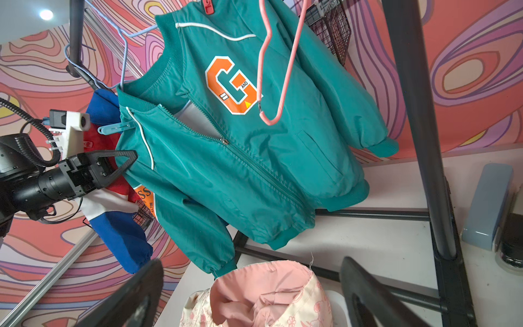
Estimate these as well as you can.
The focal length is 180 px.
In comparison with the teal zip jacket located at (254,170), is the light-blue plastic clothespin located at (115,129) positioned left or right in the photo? left
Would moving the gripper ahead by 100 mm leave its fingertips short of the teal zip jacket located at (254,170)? yep
